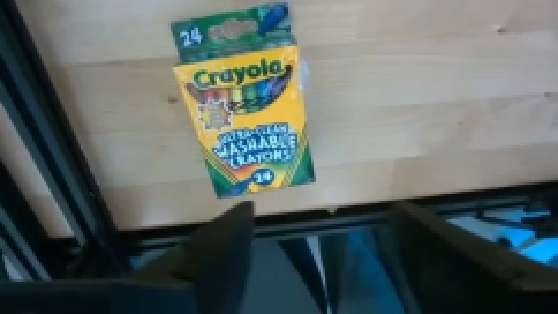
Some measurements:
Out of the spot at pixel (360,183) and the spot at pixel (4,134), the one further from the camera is the spot at pixel (360,183).
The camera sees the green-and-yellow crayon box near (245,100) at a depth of 19.0 cm.
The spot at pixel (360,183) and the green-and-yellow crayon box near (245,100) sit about 13.6 cm from each other.
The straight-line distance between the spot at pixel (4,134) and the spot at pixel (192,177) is 12.4 cm.
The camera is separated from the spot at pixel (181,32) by 19.6 cm.
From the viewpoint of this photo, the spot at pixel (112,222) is 26.6 cm away.
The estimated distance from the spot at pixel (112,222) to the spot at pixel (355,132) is 21.0 cm.
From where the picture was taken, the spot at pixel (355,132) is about 24.8 cm away.
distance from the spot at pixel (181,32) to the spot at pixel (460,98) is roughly 20.4 cm
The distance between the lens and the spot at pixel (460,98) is 24.0 cm.
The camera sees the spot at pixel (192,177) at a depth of 25.4 cm.
